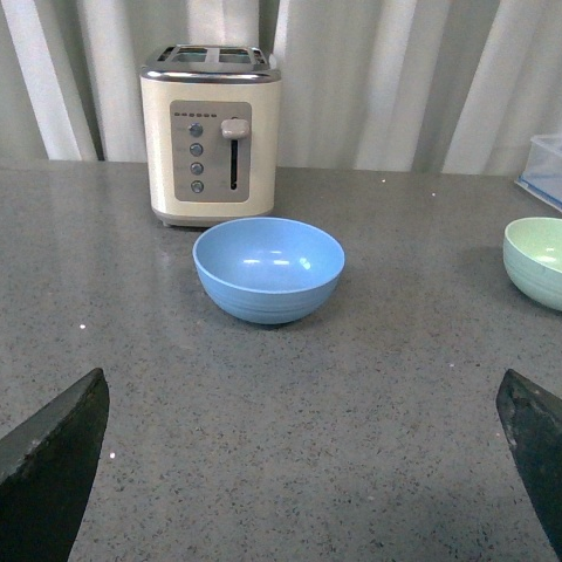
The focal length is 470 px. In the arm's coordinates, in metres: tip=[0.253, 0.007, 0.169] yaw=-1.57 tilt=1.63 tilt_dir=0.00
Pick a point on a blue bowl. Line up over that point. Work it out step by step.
Blue bowl: pixel (267, 267)
Spot straight below the gripper: below the image
Error right in the image ≈ 0.010 m
Error up in the image ≈ 0.354 m
Image right, in the arm's axes = (cos(yaw), sin(yaw)) = (cos(-1.57), sin(-1.57)) = (0.001, -1.000)
Image up, in the arm's axes = (-sin(yaw), cos(yaw)) = (1.000, 0.001)
Move = error right × image right + error up × image up = 0.010 × (0.001, -1.000) + 0.354 × (1.000, 0.001) = (0.354, -0.010) m
Target = tip + move = (0.253, 0.007) + (0.354, -0.010) = (0.607, -0.003) m
Length of the move = √(0.354² + (-0.010)²) = 0.354 m
Lined up already (within 0.02 m)? 0.354 ≥ 0.02, so no
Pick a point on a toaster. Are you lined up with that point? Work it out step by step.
Toaster: pixel (211, 134)
Spot straight below the gripper: below the image
Error right in the image ≈ -0.052 m
Error up in the image ≈ 0.438 m
Image right, in the arm's axes = (cos(yaw), sin(yaw)) = (cos(-1.57), sin(-1.57)) = (0.001, -1.000)
Image up, in the arm's axes = (-sin(yaw), cos(yaw)) = (1.000, 0.001)
Move = error right × image right + error up × image up = -0.052 × (0.001, -1.000) + 0.438 × (1.000, 0.001) = (0.438, 0.052) m
Target = tip + move = (0.253, 0.007) + (0.438, 0.052) = (0.691, 0.059) m
Length of the move = √(0.438² + 0.052²) = 0.441 m
Lined up (within 0.02 m)? 0.441 ≥ 0.02, so no
